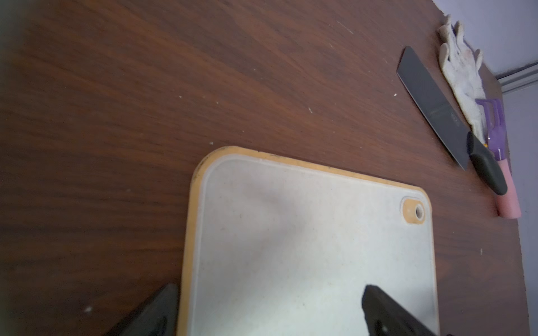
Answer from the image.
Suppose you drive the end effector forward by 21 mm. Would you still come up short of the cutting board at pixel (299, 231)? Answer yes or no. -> Yes
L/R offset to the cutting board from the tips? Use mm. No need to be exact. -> Right 21 mm
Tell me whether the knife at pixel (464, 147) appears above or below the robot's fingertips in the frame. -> Above
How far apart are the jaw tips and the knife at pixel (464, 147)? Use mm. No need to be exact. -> Around 386 mm
